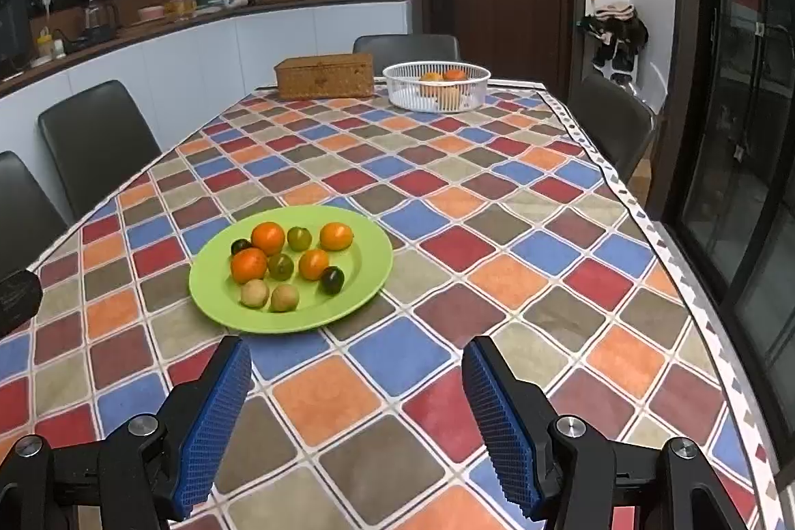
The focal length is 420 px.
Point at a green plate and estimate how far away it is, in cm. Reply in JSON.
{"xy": [350, 297], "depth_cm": 38.9}
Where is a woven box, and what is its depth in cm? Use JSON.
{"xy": [324, 76], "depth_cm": 103.3}
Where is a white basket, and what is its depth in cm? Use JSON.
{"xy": [435, 86], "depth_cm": 85.4}
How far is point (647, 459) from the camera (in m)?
0.067
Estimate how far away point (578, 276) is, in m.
0.412
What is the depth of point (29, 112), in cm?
87.3
